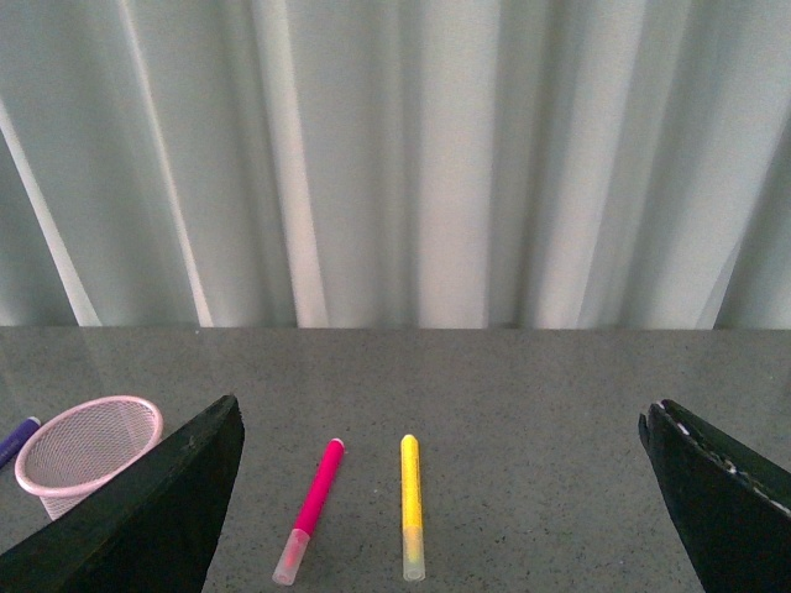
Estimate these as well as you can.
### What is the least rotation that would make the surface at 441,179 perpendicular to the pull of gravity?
87 deg

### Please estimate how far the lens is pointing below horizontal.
28 deg

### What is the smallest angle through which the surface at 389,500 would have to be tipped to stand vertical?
90 deg

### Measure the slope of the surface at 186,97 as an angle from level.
88 deg

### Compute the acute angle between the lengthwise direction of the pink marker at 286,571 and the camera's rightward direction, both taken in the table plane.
79 deg

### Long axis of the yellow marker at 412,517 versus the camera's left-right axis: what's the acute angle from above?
90 deg

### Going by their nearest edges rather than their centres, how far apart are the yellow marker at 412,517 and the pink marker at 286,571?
5.3 cm

